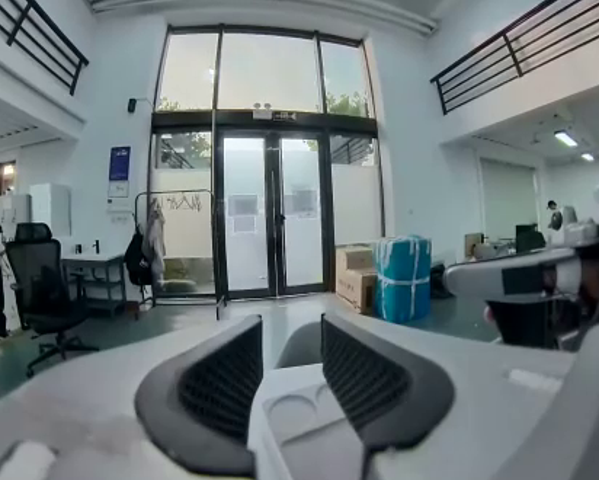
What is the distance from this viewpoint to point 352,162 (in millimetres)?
3067

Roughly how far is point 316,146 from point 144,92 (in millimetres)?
2476

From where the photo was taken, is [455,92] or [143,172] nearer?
[143,172]

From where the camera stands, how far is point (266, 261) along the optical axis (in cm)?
292.7

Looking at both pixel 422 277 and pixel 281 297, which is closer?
pixel 422 277

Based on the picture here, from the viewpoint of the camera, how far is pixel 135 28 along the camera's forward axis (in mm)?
1819

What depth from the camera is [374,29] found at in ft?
8.688

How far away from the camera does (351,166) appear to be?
10.052 ft

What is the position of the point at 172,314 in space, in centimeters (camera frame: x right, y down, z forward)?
(-145.4, 91.1, 230.5)

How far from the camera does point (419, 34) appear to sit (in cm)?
267.3

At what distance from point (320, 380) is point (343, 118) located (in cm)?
324.1

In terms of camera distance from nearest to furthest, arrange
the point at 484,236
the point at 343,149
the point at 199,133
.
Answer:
the point at 199,133 → the point at 343,149 → the point at 484,236

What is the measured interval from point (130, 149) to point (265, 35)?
268.7 cm

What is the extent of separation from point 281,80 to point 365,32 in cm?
182.7

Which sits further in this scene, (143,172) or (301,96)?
(301,96)

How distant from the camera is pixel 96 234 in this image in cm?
209.7

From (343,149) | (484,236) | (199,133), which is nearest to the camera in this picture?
(199,133)

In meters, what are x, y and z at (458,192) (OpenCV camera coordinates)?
(2.724, -0.724, 3.259)

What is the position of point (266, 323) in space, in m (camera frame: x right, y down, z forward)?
(-0.340, 0.900, 2.303)

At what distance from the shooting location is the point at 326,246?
307.0 centimetres

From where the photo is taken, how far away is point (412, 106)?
290.6 cm

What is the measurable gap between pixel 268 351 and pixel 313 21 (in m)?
4.430

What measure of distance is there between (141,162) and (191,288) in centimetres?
174.1
